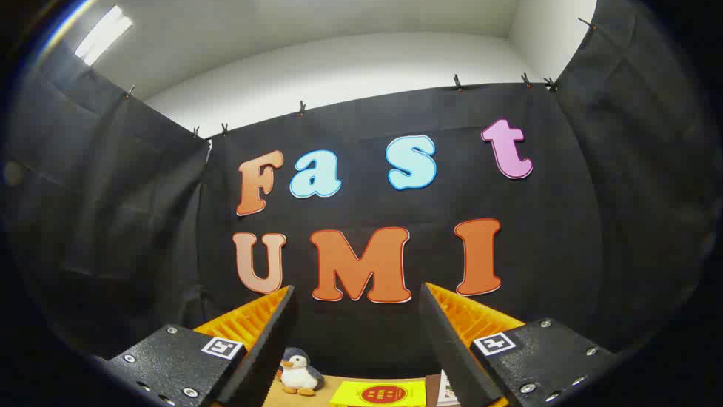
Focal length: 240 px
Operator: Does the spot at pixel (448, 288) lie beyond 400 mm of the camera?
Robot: Yep.
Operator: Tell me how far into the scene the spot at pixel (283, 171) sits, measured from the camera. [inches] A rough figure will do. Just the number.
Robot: 43
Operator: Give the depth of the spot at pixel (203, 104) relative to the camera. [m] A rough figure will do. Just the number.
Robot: 1.71
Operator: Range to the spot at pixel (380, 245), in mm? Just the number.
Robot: 844
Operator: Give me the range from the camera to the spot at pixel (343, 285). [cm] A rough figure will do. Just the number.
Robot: 83
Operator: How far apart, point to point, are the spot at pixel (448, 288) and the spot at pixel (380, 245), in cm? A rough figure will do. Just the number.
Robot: 30
